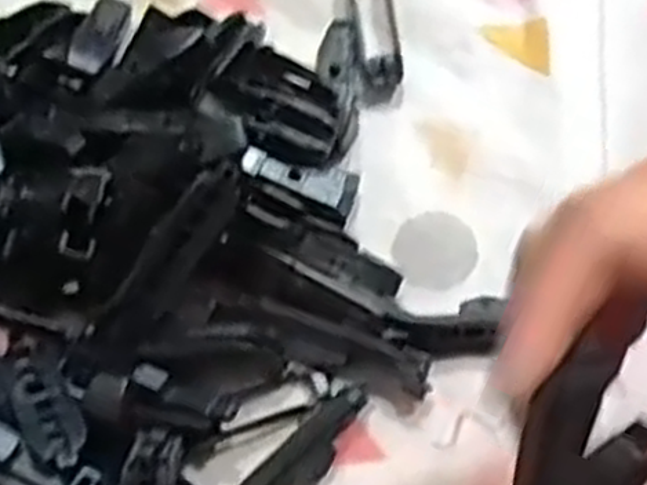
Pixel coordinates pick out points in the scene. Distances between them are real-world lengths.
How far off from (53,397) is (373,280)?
11.8 cm

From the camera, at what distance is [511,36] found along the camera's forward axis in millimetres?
403

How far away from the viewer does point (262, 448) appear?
0.373m

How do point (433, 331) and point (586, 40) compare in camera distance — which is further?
point (586, 40)

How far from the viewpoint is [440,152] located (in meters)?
0.395

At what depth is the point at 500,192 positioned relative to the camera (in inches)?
15.23

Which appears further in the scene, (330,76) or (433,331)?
(330,76)

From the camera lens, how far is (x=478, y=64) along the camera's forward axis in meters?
0.404

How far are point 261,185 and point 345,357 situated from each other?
0.071 metres

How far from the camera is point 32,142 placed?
1.295ft

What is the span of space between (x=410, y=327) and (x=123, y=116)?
0.134m

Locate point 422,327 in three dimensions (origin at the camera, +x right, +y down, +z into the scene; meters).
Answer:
(0.037, 0.031, 0.361)

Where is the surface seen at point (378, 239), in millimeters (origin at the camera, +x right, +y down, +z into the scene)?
(22, -1, 385)

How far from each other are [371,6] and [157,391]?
17.7cm

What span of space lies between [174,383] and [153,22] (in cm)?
14.2

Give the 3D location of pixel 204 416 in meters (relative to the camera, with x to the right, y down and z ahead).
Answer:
(-0.040, 0.061, 0.354)

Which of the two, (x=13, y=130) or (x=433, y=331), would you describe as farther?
(x=13, y=130)

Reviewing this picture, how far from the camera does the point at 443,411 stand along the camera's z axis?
36.4cm

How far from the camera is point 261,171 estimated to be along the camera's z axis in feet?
1.248

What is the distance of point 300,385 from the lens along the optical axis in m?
0.375

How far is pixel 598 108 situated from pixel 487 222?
0.064 metres
